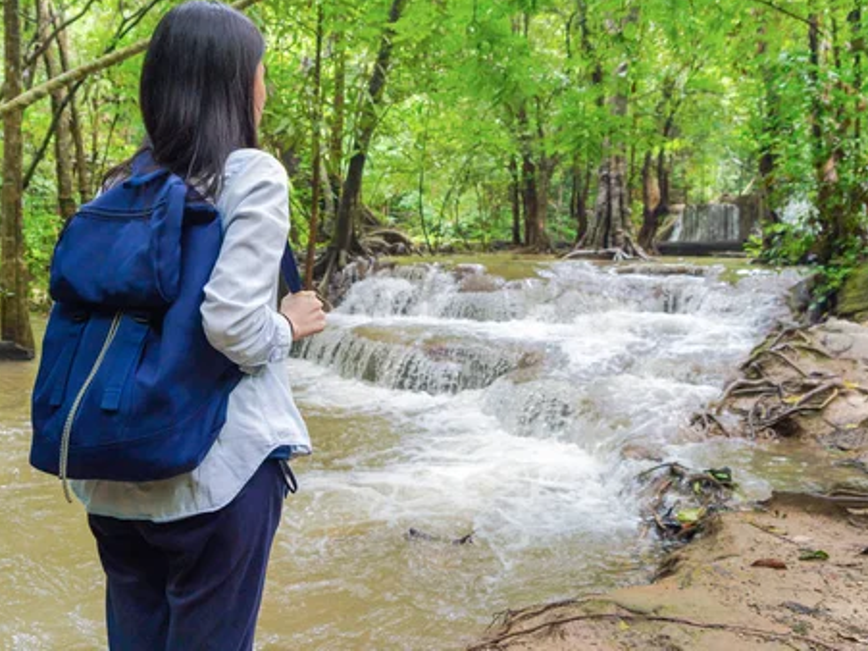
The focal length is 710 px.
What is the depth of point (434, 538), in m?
3.834
